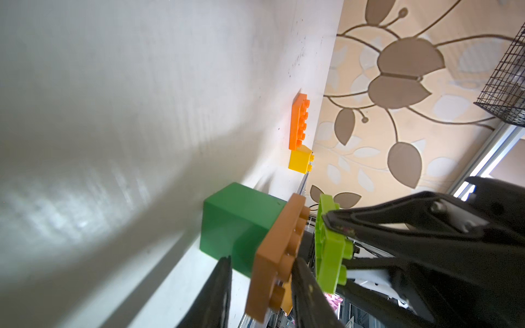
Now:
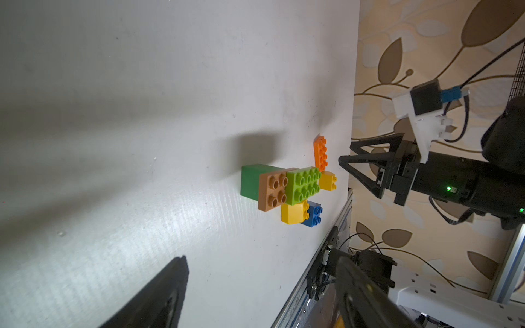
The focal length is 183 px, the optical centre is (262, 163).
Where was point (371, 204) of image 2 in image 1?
[328, 168]
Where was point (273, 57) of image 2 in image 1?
out of view
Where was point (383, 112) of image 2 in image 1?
[361, 64]
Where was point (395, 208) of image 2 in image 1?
[351, 173]
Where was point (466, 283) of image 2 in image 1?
hidden
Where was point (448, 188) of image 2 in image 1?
moved
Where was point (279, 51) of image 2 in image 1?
out of view
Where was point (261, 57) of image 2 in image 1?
out of view
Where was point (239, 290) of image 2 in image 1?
out of view
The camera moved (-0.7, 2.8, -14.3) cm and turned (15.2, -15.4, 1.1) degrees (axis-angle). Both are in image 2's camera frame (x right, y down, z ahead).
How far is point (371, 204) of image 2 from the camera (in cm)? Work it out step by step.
Match in image 1: (328, 168)
Lens distortion: small
With the camera's turn undone = (328, 168) rotated by (-15.2, 15.4, -1.1) degrees = (397, 221)
Disparity in x = 397 − 371 = 26 px
Pixels from centre = 397 − 262 = 135 px
Depth = (focal length × move right − pixels from centre × move ahead) ÷ disparity = (183 × (-0.7) − 135 × (-14.3)) ÷ 26 = (-128.1 − (-1930.5)) ÷ 26 = 1802.4 ÷ 26 = 69.3 cm
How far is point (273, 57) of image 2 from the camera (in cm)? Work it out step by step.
Match in image 1: out of view, so can't triangulate
Depth by eye ≈ 22.1 cm
